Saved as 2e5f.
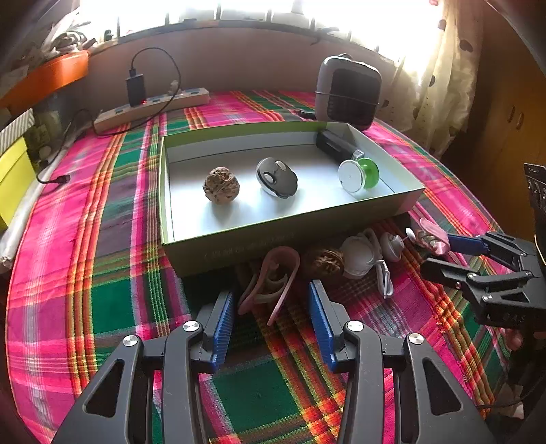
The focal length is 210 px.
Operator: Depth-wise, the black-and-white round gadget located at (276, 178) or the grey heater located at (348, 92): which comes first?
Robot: the black-and-white round gadget
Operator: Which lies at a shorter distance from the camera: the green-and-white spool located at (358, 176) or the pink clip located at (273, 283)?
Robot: the pink clip
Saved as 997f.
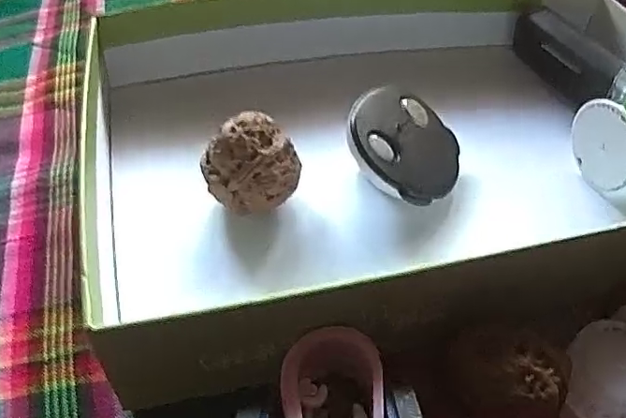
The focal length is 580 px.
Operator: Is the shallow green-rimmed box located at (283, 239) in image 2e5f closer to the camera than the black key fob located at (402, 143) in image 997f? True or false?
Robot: true
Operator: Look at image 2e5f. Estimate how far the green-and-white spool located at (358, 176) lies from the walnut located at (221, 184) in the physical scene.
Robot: 125 millimeters
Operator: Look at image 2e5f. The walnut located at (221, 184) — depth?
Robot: 152 millimeters
